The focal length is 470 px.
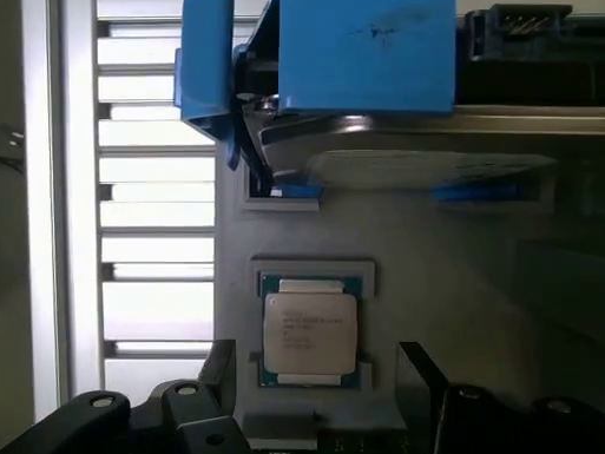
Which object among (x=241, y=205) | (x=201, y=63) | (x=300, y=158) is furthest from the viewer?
(x=241, y=205)

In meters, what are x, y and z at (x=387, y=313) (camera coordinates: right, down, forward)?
(0.040, 0.041, 0.225)

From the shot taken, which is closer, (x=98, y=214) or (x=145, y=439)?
(x=145, y=439)

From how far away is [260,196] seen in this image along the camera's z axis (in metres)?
0.198

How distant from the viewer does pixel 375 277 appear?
0.736 ft

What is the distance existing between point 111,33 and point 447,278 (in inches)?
8.02

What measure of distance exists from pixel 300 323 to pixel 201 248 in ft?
0.203

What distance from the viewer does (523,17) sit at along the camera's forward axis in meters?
0.074

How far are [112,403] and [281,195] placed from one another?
0.136 metres

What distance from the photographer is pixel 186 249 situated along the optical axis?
228 mm

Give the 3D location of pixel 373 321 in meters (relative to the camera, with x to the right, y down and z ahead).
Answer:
(0.034, 0.045, 0.225)

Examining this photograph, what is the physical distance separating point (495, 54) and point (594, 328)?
5.19 inches

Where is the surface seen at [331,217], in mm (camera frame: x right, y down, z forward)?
(14, -5, 223)

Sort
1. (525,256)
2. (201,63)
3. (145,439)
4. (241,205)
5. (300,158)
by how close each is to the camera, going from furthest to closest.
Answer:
(525,256) → (241,205) → (300,158) → (145,439) → (201,63)

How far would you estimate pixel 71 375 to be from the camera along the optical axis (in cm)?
23.2

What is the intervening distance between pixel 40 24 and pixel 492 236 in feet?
0.793

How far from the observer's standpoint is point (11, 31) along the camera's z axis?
979 mm

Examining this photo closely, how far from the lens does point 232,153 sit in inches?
3.63

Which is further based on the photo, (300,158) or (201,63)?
(300,158)

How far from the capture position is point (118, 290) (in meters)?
0.229

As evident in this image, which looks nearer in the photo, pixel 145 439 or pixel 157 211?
pixel 145 439

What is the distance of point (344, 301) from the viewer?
0.694 feet

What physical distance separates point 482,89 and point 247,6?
18.0 centimetres
